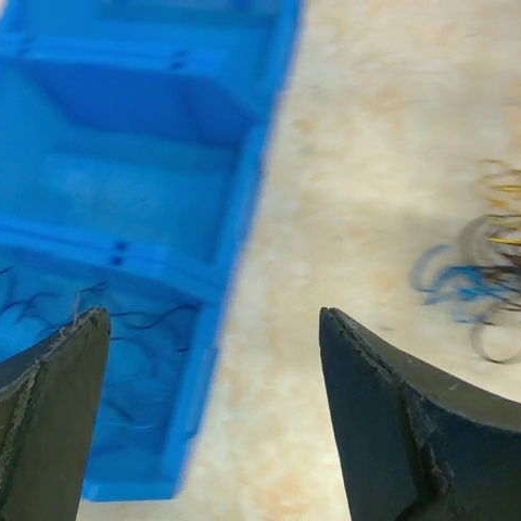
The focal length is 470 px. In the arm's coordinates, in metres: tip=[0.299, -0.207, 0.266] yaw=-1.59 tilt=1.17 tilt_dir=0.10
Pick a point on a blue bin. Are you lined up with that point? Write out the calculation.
Blue bin: pixel (104, 157)
Going straight down, the gripper lands at: (296, 367)
Gap right in the image ≈ -0.177 m
Gap up in the image ≈ 0.204 m
Image right, in the arm's axes = (cos(yaw), sin(yaw)) = (cos(-1.59), sin(-1.59)) = (-0.019, -1.000)
Image up, in the arm's axes = (-sin(yaw), cos(yaw)) = (1.000, -0.019)
Move = gap right · image right + gap up · image up = -0.177 · (-0.019, -1.000) + 0.204 · (1.000, -0.019) = (0.207, 0.173) m
Target = tip + move = (0.299, -0.207) + (0.207, 0.173) = (0.506, -0.034) m
Distance to move = √(0.207² + 0.173²) = 0.270 m
Lined up (within 0.02 m)? 0.270 ≥ 0.02, so no
